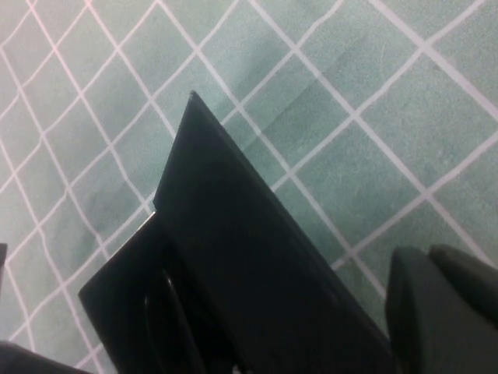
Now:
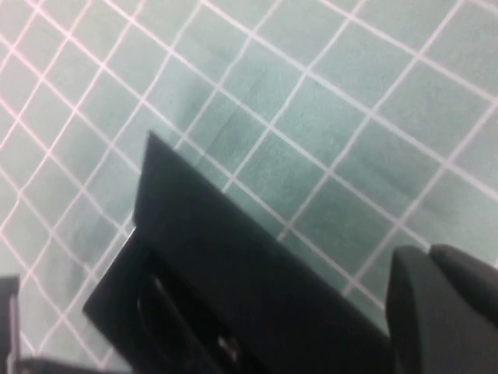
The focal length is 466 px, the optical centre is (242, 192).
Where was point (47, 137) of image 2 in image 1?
[82, 76]
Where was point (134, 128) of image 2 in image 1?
[181, 84]
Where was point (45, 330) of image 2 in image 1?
[43, 300]
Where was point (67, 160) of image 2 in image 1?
[99, 108]
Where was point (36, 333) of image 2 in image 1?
[34, 297]
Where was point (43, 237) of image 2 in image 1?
[58, 191]
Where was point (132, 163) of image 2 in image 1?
[171, 127]
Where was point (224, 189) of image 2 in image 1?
[276, 186]
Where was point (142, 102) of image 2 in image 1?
[195, 53]
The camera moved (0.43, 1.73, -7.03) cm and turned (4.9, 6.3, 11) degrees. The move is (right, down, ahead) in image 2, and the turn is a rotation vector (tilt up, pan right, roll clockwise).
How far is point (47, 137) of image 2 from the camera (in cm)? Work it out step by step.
In image 1: (82, 76)
Lens distortion: small
With the camera's turn undone = (82, 76) rotated by (-4.9, -6.3, -11) degrees = (9, 151)
Parallax in x = 9 - 47 = -38 px
Pixels from centre = 9 - 242 = -233 px
Depth = (focal length * move right - pixels from centre * move ahead) / parallax = (466 * 0.43 - (-233) * (-7.03)) / (-38) = (200.38 - 1637.99) / (-38) = -1437.61 / (-38) = 37.8 cm
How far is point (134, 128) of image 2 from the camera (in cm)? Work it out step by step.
In image 1: (181, 84)
Lens distortion: small
With the camera's turn undone = (181, 84) rotated by (-4.9, -6.3, -11) degrees = (113, 142)
Parallax in x = 113 - 134 = -21 px
Pixels from centre = 113 - 242 = -129 px
Depth = (focal length * move right - pixels from centre * move ahead) / parallax = (466 * 0.43 - (-129) * (-7.03)) / (-21) = (200.38 - 906.87) / (-21) = -706.49 / (-21) = 33.6 cm
